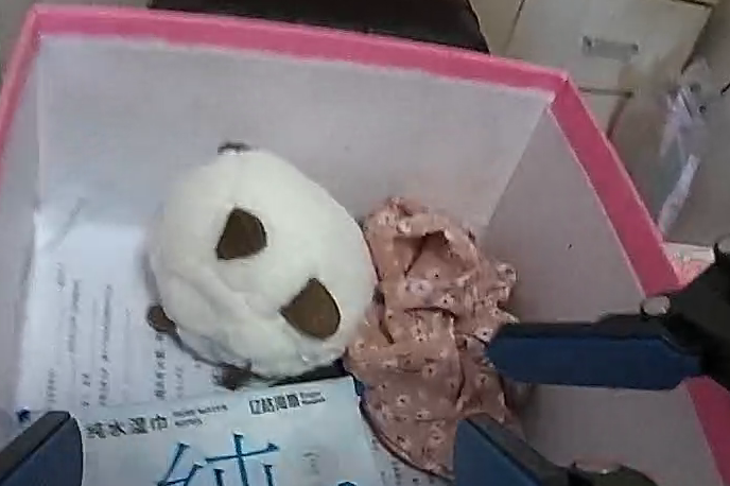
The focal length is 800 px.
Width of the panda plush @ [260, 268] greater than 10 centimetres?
No

